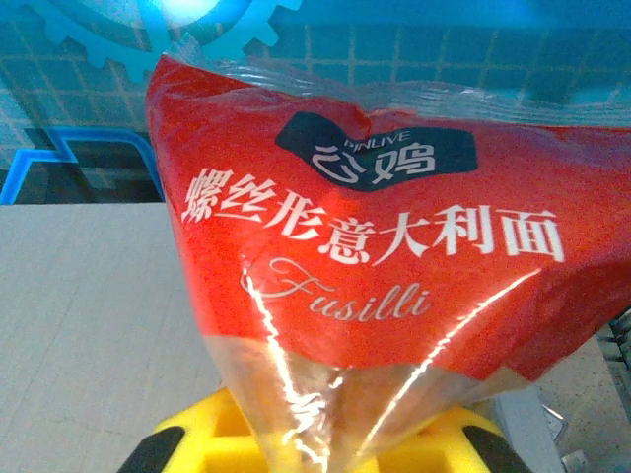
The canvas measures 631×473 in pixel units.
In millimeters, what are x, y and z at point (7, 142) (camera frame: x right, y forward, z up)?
(-361, 445, 114)

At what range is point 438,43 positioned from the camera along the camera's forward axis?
1.031 ft

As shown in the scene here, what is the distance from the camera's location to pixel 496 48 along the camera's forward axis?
12.27 inches

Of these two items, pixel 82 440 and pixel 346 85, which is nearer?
pixel 82 440

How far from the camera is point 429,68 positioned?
12.99 inches

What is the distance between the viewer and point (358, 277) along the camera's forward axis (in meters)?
0.07

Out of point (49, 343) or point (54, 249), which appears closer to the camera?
point (49, 343)

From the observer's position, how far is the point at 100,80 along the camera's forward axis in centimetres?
37.2

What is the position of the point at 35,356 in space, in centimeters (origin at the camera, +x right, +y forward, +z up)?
(-14.1, 19.1, -5.8)

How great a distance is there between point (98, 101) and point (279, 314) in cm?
42.1

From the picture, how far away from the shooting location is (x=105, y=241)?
0.24 meters

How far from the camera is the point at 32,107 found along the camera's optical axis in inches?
15.92

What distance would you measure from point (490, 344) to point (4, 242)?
289 millimetres

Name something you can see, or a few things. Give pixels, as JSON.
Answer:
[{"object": "red bag", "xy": [374, 256]}]

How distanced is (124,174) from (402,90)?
0.34m

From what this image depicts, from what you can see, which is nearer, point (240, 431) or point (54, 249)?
point (240, 431)

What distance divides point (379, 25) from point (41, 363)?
12.67 inches

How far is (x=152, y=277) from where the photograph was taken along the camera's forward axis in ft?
0.72
